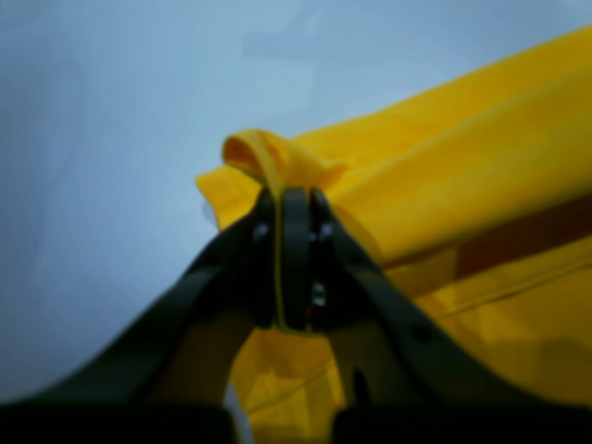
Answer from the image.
- How far does the point at (383, 156) lie from the point of view of this shot (inches)? Number only.
= 6.8
- Determine whether the point at (380, 138) is positioned farther from the camera than the point at (296, 240). Reply YES or NO.
= YES.
- hey which is further back, the point at (90, 247) or the point at (37, 32)
= point at (37, 32)
- depth from camera for the point at (136, 126)
(in inches) Number only.
= 8.9
- Estimate depth: the point at (575, 33). (in inches) Number only.
= 6.7
- What distance is there between the point at (575, 33) and the point at (383, 156) (inches)? Number only.
= 4.5
